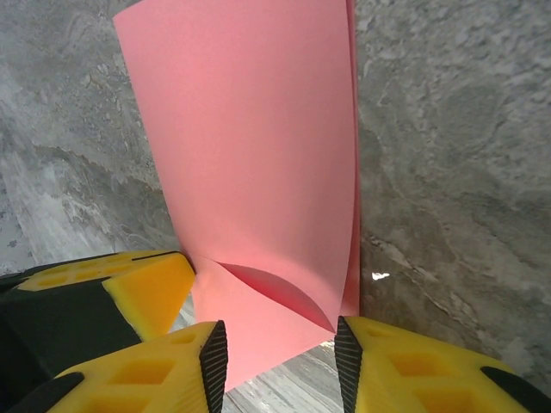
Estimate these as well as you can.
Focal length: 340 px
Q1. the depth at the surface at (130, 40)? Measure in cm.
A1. 13.1 cm.

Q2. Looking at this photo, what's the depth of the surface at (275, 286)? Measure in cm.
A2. 11.8 cm.

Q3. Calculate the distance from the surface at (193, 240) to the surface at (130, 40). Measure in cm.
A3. 8.5 cm.

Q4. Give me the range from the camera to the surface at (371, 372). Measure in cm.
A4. 6.3 cm.

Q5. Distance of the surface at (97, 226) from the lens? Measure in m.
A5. 0.242 m.

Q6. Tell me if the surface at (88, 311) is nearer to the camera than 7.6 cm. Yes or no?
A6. No.

